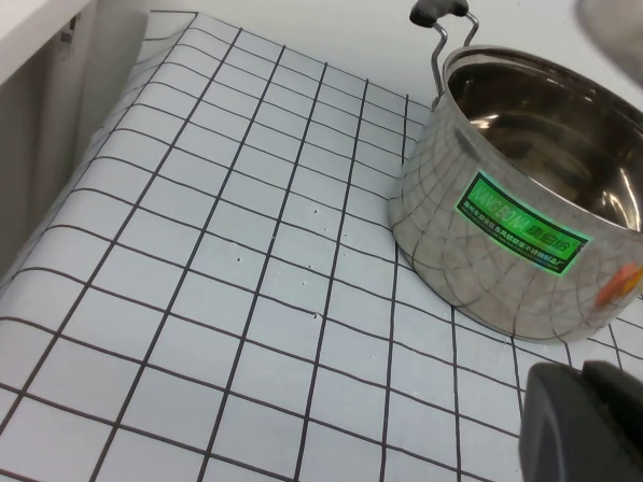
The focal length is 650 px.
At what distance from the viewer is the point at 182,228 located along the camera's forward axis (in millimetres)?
466

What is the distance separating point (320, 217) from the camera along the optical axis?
1.750 ft

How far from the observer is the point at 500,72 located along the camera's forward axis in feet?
1.900

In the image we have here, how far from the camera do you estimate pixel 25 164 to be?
2.444 feet

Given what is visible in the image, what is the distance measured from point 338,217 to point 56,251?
22.5cm

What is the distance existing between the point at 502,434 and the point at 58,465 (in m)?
0.273

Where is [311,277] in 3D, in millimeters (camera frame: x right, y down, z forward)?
(-7, 27, 478)

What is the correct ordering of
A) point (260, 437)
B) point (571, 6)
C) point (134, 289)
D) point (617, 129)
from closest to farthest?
point (260, 437), point (134, 289), point (617, 129), point (571, 6)

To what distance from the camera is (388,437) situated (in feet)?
1.304

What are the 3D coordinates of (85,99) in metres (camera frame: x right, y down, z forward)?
(-0.262, -0.158, 0.729)

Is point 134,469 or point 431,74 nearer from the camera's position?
point 134,469

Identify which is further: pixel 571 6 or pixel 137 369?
pixel 571 6

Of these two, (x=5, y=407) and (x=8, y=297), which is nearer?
(x=5, y=407)

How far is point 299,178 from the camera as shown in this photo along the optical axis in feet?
1.852

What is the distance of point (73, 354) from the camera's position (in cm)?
36.1

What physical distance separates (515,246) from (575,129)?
8.17 inches

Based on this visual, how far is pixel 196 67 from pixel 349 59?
18.6 cm

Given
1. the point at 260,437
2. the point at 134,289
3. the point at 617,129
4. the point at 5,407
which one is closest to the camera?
the point at 5,407

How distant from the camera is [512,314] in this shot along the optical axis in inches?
19.37

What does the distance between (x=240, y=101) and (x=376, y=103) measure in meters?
0.167

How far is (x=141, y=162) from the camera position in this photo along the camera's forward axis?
1.651 ft

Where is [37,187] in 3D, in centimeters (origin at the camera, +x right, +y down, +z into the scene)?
(-33.3, -6.2, 76.9)

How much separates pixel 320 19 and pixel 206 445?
1.687 ft
